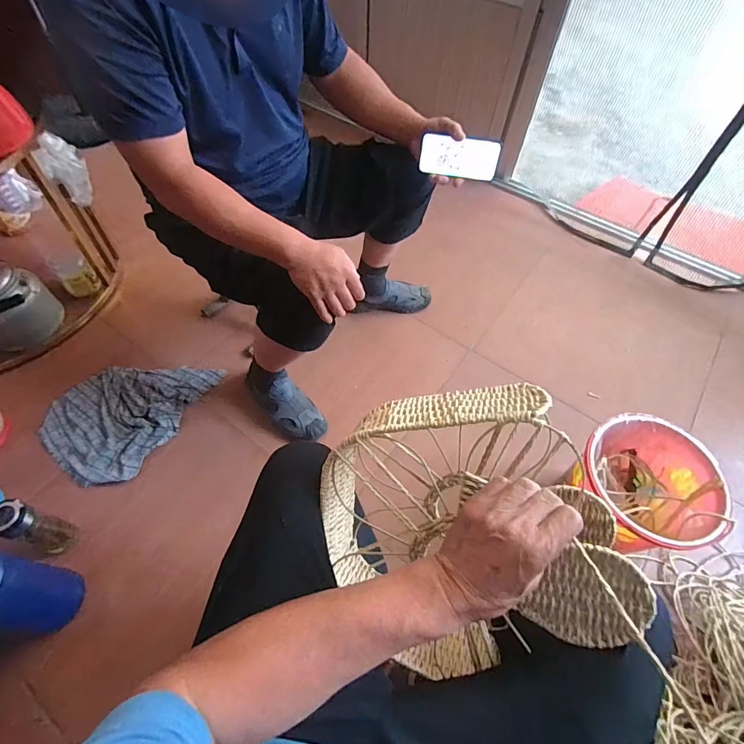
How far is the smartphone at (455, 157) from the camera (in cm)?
85.0
